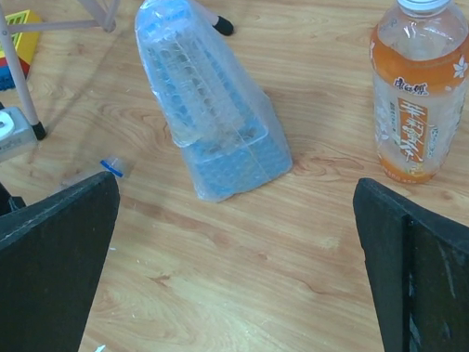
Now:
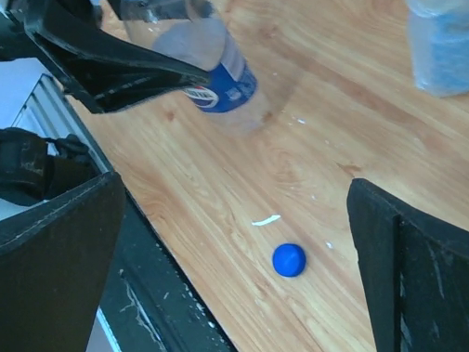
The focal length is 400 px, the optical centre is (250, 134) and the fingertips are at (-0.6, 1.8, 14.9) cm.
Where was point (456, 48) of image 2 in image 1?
[211, 165]
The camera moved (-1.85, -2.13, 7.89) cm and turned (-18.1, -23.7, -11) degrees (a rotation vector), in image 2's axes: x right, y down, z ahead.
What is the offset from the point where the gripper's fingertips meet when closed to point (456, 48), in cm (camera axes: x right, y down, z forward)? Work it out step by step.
Same point in image 1: (211, 165)
Lens distortion: small
With the camera's turn undone = (211, 165) rotated by (18.1, 23.7, 11) degrees = (390, 42)
Shift in x = 390 − 456 = -66 px
Pixels from centre = 390 − 250 = 140 px
Depth = (focal length × move right − pixels from centre × move ahead) / shift = (400 × (-1.85) − 140 × 7.89) / (-66) = (-740 − 1104.6) / (-66) = -1844.6 / (-66) = 27.9 cm
Right of the camera = (x − centre x) × depth / focal length = (456 − 250) × 27.9 / 400 = 14.4 cm
Down from the camera = (y − centre y) × depth / focal length = (48 − 134) × 27.9 / 400 = -6.0 cm
From the fingertips = (right, down, depth) − fingertips = (14.4, -6.0, 27.9) − (-0.6, 1.8, 14.9) = (15.0, -7.8, 13.0) cm
Would closing now pinch that exact spot? no
